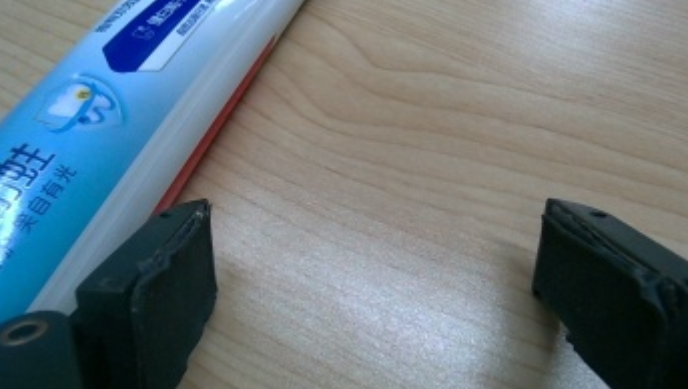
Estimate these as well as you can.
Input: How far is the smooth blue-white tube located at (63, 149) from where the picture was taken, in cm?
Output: That's 8.3 cm.
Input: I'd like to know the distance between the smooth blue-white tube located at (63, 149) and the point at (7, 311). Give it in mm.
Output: Close to 31 mm.
